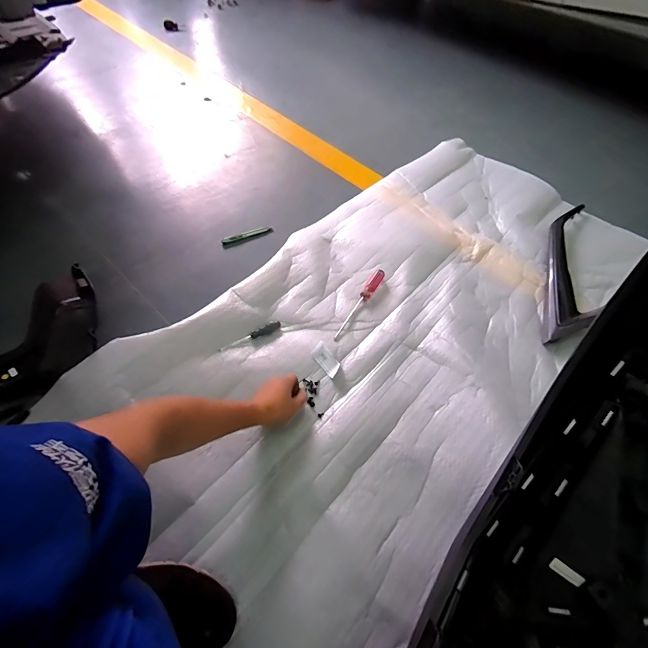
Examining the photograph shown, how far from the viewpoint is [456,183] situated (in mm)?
1163

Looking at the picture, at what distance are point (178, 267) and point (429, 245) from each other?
0.66m

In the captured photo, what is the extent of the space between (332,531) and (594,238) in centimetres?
110.2

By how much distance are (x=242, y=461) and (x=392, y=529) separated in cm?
28.8

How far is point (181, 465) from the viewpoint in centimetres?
61.4

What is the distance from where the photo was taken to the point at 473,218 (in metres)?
1.08

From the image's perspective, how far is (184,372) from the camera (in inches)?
27.59

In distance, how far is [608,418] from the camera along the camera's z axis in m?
0.47

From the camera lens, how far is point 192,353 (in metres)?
0.72

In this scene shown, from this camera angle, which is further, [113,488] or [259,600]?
[259,600]

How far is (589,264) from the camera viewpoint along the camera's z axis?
984mm

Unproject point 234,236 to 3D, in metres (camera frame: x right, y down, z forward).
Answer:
(-0.236, -0.229, 0.932)

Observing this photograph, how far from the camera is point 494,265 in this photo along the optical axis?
96.9 centimetres

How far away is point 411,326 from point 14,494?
0.75 metres

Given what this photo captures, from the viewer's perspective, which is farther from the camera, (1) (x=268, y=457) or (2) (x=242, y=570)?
(1) (x=268, y=457)

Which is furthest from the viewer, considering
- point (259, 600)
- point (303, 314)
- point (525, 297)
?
point (525, 297)

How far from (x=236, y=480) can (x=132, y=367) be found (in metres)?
0.29

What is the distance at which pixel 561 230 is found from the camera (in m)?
1.07

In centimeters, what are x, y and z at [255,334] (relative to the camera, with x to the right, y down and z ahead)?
(-14.9, 2.3, 77.2)

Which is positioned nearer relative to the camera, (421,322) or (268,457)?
(268,457)

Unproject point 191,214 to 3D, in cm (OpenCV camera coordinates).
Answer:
(-35.9, -29.6, 96.4)

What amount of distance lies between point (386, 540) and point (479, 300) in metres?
0.59

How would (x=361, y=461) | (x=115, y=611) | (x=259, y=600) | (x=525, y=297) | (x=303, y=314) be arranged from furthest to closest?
(x=525, y=297), (x=303, y=314), (x=361, y=461), (x=259, y=600), (x=115, y=611)
